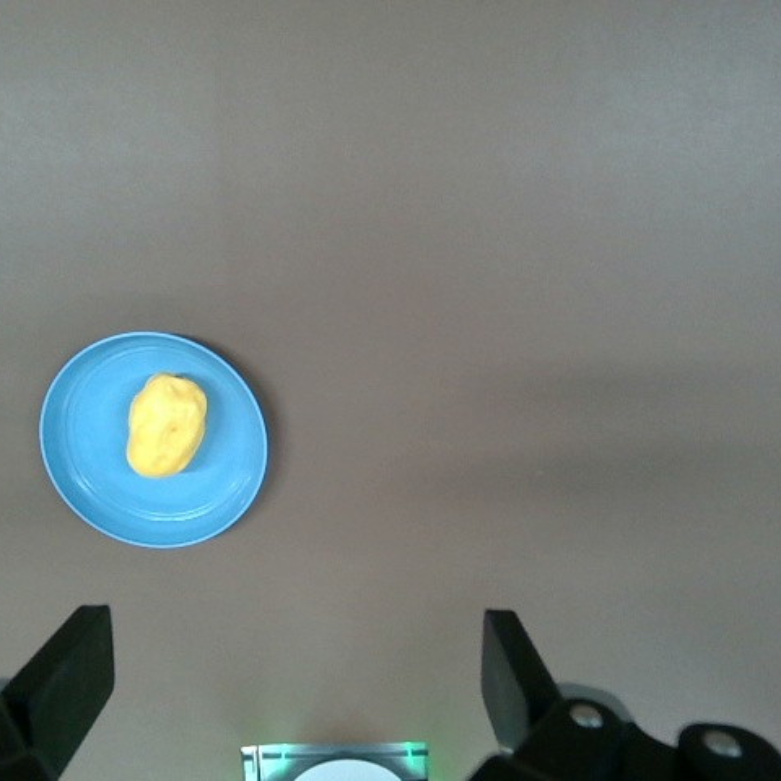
Question: If the gripper moves 16 cm in the direction it points, is it still short of the blue plate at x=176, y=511, or not? Write 1 for yes and 0 for no.
Answer: 1

Question: On which side, left or right, of the fingers is the blue plate?
Answer: left

